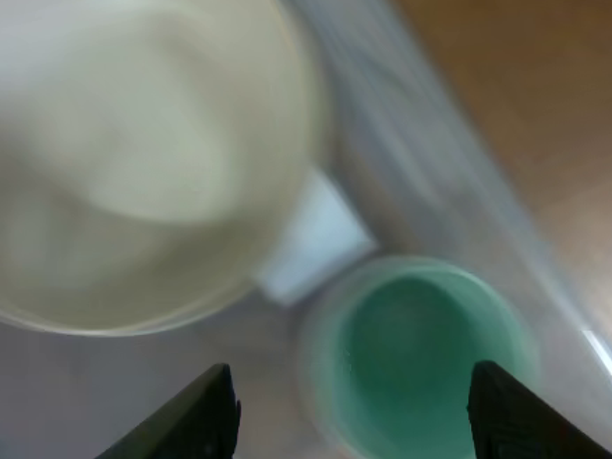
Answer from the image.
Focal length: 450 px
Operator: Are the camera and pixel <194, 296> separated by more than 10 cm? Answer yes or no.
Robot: Yes.
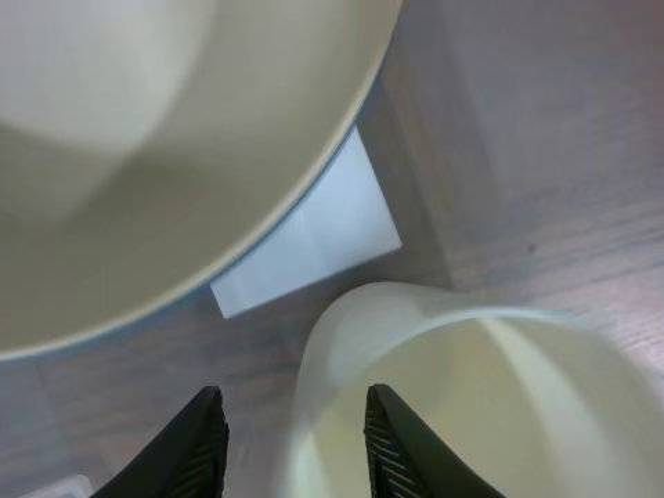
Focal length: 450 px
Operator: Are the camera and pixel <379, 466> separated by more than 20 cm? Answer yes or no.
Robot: No.
